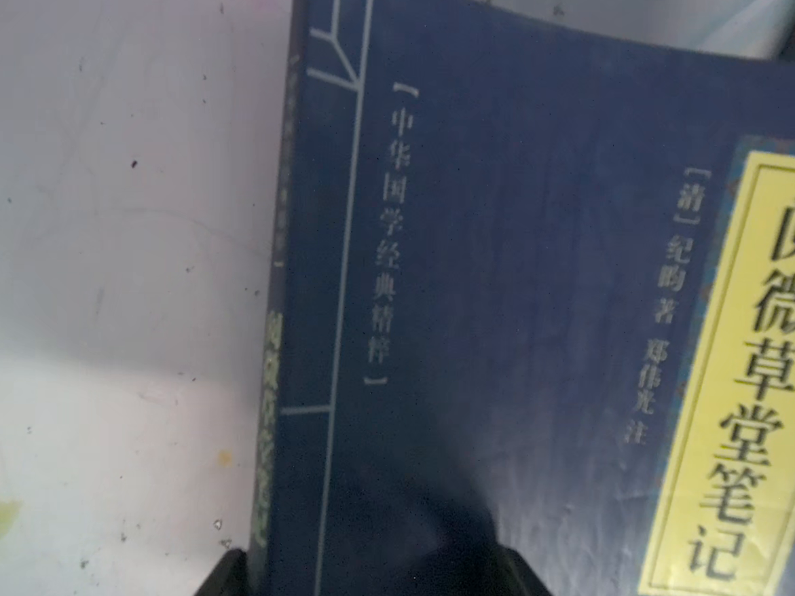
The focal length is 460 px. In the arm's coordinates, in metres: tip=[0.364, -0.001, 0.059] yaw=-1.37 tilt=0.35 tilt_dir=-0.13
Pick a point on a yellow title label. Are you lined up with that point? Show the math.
Yellow title label: pixel (776, 382)
Where the gripper would land: (369, 552)
Gap right in the picture ≈ 0.084 m
Gap up in the picture ≈ 0.033 m
Picture right, in the arm's axes = (cos(yaw), sin(yaw)) = (cos(-1.37), sin(-1.37)) = (0.199, -0.980)
Picture up, in the arm's axes = (-sin(yaw), cos(yaw)) = (0.980, 0.199)
Move = gap right × picture right + gap up × picture up = 0.084 × (0.199, -0.980) + 0.033 × (0.980, 0.199) = (0.049, -0.076) m
New position = tip + move = (0.364, -0.001) + (0.049, -0.076) = (0.413, -0.077) m
Length of the move = √(0.049² + (-0.076)²) = 0.090 m
Lined up (within 0.02 m)? 0.090 ≥ 0.02, so no
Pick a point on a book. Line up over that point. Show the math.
Book: pixel (542, 318)
Where the gripper would land: (369, 552)
Gap right in the picture ≈ 0.036 m
Gap up in the picture ≈ 0.046 m
Picture right, in the arm's axes = (cos(yaw), sin(yaw)) = (cos(-1.37), sin(-1.37)) = (0.199, -0.980)
Picture up, in the arm's axes = (-sin(yaw), cos(yaw)) = (0.980, 0.199)
Move = gap right × picture right + gap up × picture up = 0.036 × (0.199, -0.980) + 0.046 × (0.980, 0.199) = (0.052, -0.026) m
New position = tip + move = (0.364, -0.001) + (0.052, -0.026) = (0.416, -0.027) m
Length of the move = √(0.052² + (-0.026)²) = 0.058 m
Lined up to begin with (within 0.02 m)? 0.058 ≥ 0.02, so no
